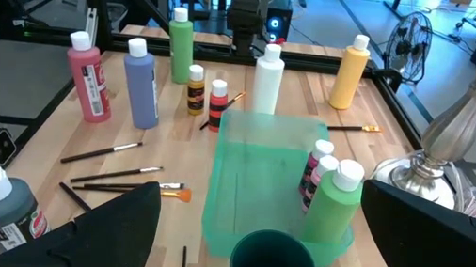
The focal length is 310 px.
The vertical direction in the picture that takes the pink paint bottle at [324, 146] to the purple bottle at [140, 72] is up.
To line the purple bottle at [140, 72] up with the gripper, the robot's other arm would have to move it in this image to the right.
The pink paint bottle at [324, 146], as compared with the purple bottle at [140, 72], is found further to the right in the image.
